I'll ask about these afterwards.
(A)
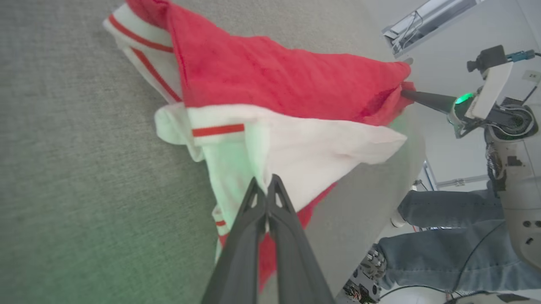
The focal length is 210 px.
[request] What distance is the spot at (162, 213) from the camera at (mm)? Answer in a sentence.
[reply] The spot at (162, 213) lies at roughly 104 mm from the camera.
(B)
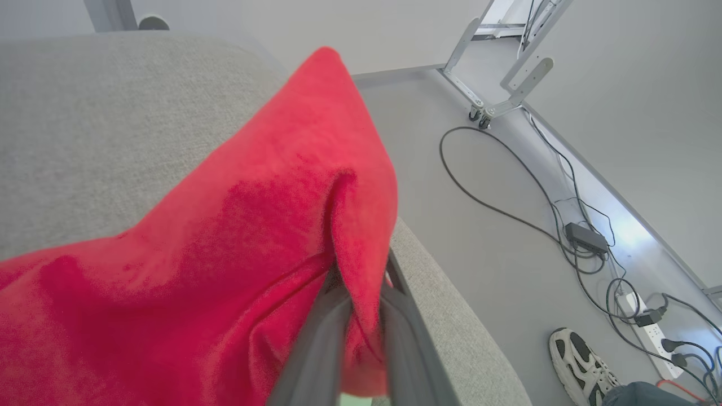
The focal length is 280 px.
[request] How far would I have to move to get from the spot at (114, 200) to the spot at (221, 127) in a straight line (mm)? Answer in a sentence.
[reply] The spot at (114, 200) and the spot at (221, 127) sit about 93 mm from each other.
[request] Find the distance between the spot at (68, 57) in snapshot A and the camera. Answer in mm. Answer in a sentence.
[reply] In camera coordinates, the spot at (68, 57) in snapshot A has a depth of 97 mm.
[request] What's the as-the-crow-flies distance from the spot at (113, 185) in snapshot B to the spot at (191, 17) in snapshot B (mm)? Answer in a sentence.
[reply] Measured in 3D, the distance from the spot at (113, 185) in snapshot B to the spot at (191, 17) in snapshot B is 400 mm.
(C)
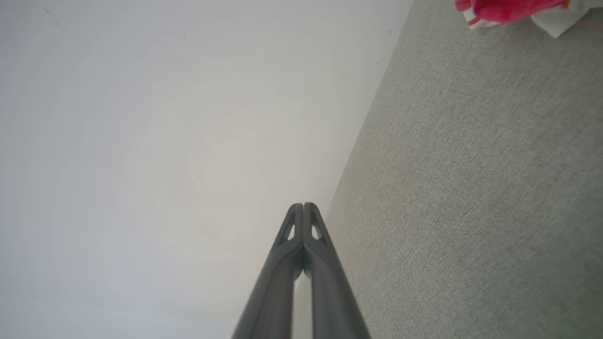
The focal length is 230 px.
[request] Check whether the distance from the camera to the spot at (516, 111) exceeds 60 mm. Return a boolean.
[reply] True
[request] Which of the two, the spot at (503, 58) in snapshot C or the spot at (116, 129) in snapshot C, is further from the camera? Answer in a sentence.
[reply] Measured from the camera, the farther of the spot at (503, 58) in snapshot C and the spot at (116, 129) in snapshot C is the spot at (116, 129) in snapshot C.
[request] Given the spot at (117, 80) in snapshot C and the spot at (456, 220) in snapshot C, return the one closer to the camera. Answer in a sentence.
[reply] Looking at the spot at (117, 80) in snapshot C and the spot at (456, 220) in snapshot C, what sits nearer the lens is the spot at (456, 220) in snapshot C.
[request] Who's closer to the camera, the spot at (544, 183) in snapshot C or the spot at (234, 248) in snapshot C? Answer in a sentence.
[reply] Comparing the spot at (544, 183) in snapshot C and the spot at (234, 248) in snapshot C, the smaller distance from the camera belongs to the spot at (544, 183) in snapshot C.
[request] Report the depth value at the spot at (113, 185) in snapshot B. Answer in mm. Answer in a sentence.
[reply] The image puts the spot at (113, 185) in snapshot B at a depth of 167 mm.
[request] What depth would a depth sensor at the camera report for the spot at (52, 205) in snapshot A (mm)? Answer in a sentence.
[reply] Judging by eye, the spot at (52, 205) in snapshot A is 82 mm from the camera.
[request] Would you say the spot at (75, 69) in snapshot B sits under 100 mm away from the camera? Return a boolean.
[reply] False
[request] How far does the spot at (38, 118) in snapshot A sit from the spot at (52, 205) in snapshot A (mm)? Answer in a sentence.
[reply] The 3D distance between the spot at (52, 205) in snapshot A and the spot at (38, 118) in snapshot A comes to 39 mm.
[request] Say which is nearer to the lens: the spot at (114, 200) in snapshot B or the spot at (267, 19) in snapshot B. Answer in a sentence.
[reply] Between the spot at (267, 19) in snapshot B and the spot at (114, 200) in snapshot B, the nearer to the camera turns out to be the spot at (114, 200) in snapshot B.
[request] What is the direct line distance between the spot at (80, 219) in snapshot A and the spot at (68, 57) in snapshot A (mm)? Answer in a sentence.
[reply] A straight line from the spot at (80, 219) in snapshot A to the spot at (68, 57) in snapshot A would be 78 mm long.
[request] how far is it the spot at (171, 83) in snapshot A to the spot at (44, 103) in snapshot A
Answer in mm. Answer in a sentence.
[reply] A string stretched from the spot at (171, 83) in snapshot A to the spot at (44, 103) in snapshot A would measure 56 mm.
